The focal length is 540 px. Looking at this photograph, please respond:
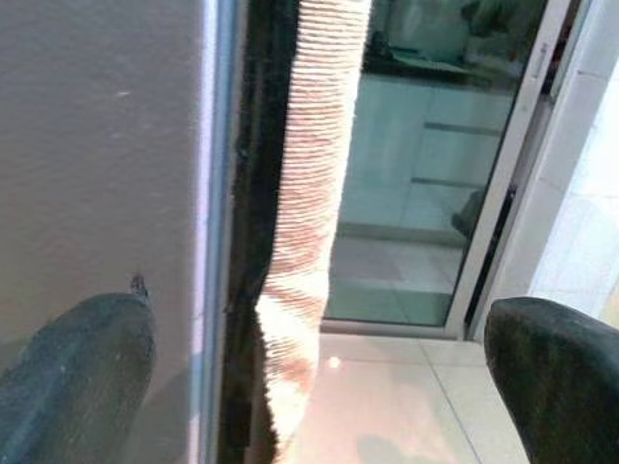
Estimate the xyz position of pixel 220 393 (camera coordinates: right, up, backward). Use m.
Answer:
(-0.030, -0.055, -0.178)

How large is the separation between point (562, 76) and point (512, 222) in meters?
0.35

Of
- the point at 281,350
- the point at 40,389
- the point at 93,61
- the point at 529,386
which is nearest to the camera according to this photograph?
the point at 40,389

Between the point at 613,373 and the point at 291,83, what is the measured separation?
0.10 m

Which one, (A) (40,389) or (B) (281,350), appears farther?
(B) (281,350)

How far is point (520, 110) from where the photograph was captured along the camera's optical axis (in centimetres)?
125.8

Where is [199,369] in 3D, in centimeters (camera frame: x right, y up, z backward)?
(-3.6, -4.5, -17.0)

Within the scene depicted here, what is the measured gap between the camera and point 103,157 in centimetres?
13.3

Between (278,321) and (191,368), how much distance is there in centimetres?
3.2

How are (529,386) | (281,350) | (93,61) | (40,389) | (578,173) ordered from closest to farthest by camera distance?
(40,389) < (529,386) < (93,61) < (281,350) < (578,173)

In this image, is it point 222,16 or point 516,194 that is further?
point 516,194

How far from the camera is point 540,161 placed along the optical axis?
1.28m

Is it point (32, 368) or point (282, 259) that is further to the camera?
point (282, 259)

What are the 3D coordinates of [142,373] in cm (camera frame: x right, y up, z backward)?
(-2.9, -2.4, -9.0)

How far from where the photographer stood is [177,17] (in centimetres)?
12.3

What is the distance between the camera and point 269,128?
5.52 inches

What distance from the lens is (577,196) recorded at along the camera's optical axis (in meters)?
1.21

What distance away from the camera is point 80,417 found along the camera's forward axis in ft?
0.21

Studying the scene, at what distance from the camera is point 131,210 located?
141 millimetres

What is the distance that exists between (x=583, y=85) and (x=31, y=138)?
1266 millimetres

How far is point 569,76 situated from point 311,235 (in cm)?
123.9

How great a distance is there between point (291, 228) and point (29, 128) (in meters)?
0.07

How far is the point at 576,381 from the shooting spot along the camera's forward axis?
7.6 cm
